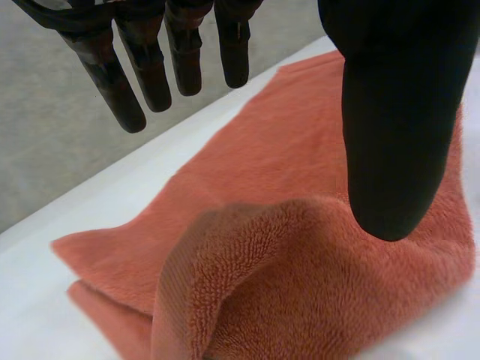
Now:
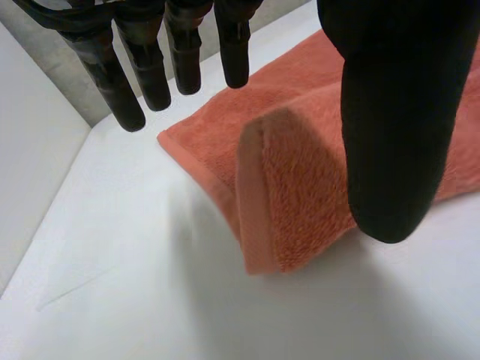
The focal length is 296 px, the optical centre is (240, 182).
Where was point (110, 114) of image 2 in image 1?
[7, 229]
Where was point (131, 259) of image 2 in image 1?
out of view
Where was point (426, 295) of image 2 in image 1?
out of view
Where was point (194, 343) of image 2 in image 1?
out of view
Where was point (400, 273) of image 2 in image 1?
out of view
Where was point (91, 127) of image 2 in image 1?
out of view
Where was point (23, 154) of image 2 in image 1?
out of view
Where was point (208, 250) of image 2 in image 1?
out of view
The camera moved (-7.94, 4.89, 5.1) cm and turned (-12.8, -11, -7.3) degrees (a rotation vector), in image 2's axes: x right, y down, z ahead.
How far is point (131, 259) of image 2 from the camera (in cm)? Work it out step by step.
In image 1: out of view, so can't triangulate
Estimated depth ≈ 22.5 cm
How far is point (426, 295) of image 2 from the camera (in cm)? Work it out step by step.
In image 1: out of view, so can't triangulate
Estimated depth ≈ 12.1 cm
